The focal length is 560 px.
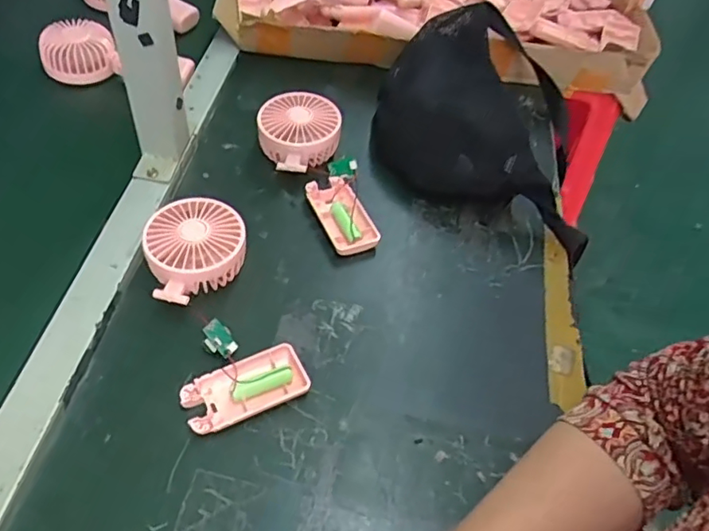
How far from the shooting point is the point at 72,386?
0.419 m

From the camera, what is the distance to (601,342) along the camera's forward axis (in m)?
1.479

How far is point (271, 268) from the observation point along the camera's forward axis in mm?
523

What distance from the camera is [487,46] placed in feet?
2.275

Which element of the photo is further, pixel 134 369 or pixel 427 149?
pixel 427 149

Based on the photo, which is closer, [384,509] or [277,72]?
[384,509]

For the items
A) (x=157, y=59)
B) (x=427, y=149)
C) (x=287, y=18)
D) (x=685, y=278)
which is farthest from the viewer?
(x=685, y=278)

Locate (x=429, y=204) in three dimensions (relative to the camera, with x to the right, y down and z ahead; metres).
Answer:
(0.077, -0.063, 0.591)

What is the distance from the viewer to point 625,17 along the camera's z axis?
32.61 inches

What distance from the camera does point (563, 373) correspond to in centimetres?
47.6

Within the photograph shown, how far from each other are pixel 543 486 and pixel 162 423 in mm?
271

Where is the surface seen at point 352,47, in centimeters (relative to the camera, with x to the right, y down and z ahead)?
(-0.3, -27.4, 70.4)

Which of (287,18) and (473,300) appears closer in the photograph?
(473,300)

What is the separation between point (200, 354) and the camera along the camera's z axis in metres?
0.451

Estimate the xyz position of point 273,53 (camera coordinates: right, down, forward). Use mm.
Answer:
(-106, -275, 721)

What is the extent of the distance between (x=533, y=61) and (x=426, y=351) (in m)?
0.427

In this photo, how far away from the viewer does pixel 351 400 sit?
442 millimetres

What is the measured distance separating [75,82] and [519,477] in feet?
2.122

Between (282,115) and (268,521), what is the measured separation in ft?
1.318

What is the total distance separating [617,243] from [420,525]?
1.652 m

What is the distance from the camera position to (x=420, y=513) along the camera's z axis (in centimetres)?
39.3

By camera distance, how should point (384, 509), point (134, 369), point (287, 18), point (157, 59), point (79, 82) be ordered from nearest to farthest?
point (384, 509), point (134, 369), point (157, 59), point (79, 82), point (287, 18)

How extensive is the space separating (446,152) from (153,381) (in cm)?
36.7
